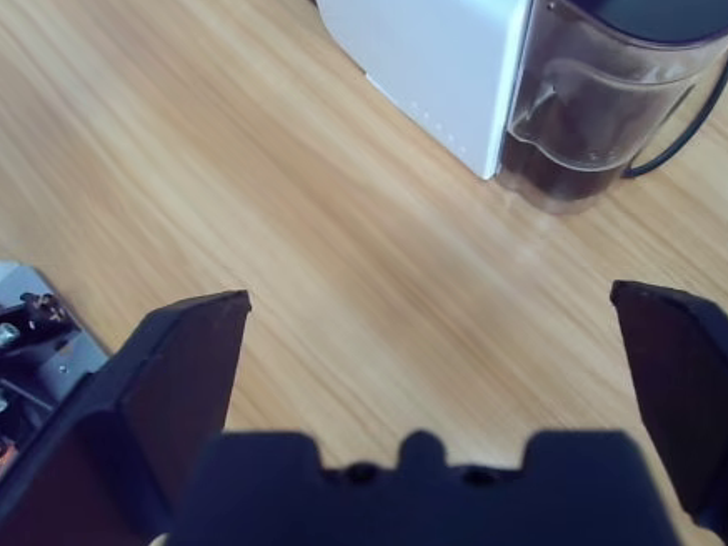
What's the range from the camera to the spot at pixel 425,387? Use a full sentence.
The spot at pixel 425,387 has a depth from the camera of 32.1 centimeters.

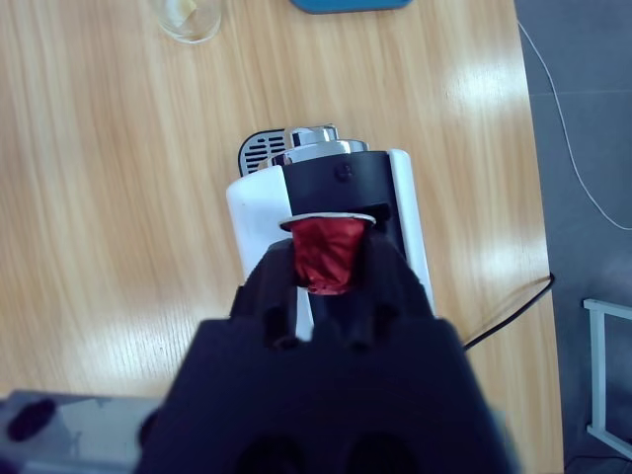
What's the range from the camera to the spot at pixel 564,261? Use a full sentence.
The spot at pixel 564,261 has a depth from the camera of 140.2 centimeters.

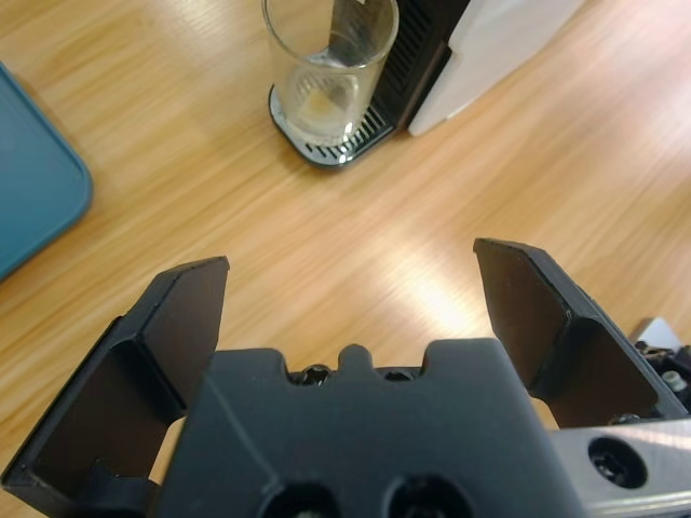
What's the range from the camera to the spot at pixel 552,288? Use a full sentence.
The spot at pixel 552,288 has a depth from the camera of 8.2 centimeters.

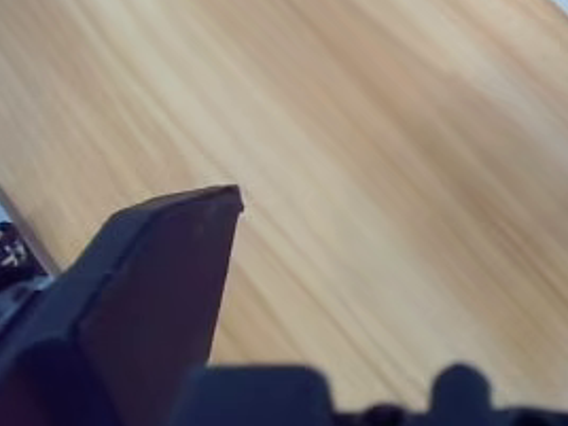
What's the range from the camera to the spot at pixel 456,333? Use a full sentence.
The spot at pixel 456,333 has a depth from the camera of 27.8 centimeters.

